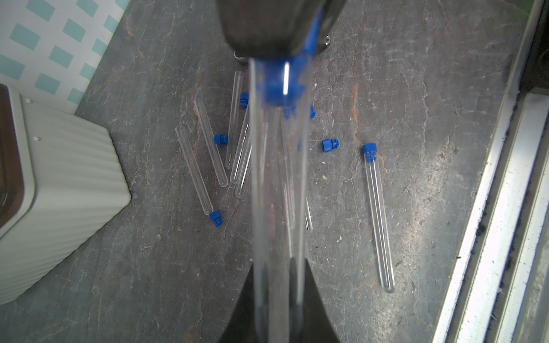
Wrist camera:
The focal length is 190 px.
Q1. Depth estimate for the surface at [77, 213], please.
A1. 26.3 cm

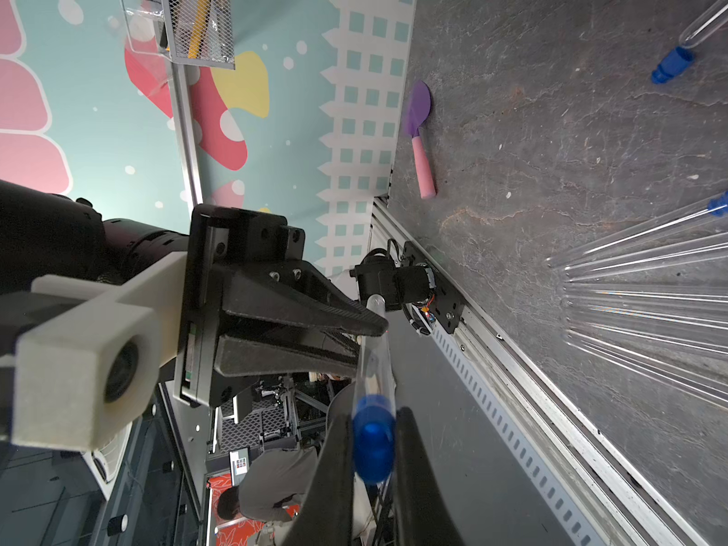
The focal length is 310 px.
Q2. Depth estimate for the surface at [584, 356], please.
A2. 30.3 cm

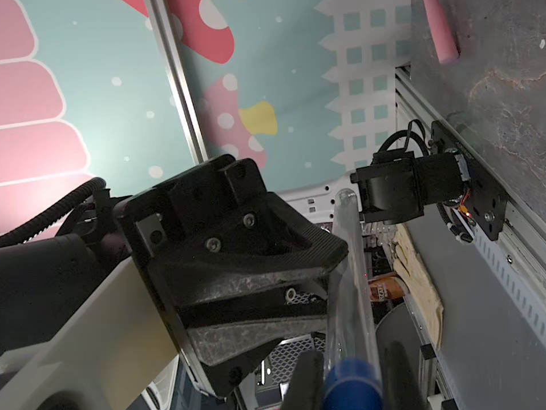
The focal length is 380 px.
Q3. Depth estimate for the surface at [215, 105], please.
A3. 76.2 cm

